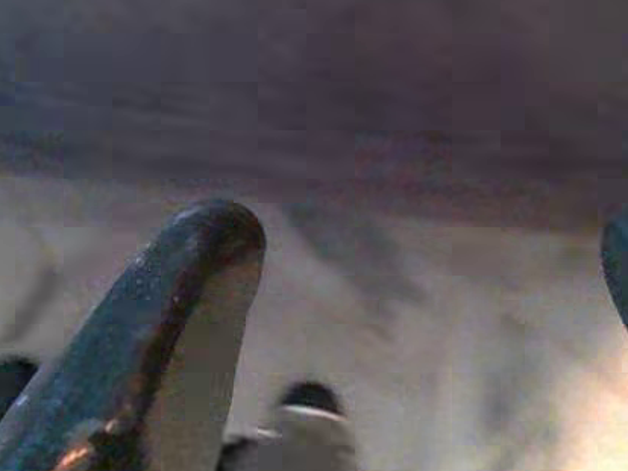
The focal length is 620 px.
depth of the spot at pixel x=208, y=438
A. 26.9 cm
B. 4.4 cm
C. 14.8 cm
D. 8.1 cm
D
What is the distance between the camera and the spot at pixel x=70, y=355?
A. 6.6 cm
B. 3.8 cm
A
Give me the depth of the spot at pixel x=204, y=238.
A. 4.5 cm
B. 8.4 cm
B
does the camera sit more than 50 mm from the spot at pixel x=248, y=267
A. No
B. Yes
B
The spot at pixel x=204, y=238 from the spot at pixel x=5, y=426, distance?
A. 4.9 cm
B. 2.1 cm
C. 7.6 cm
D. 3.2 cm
D
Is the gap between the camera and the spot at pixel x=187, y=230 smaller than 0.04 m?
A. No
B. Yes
A
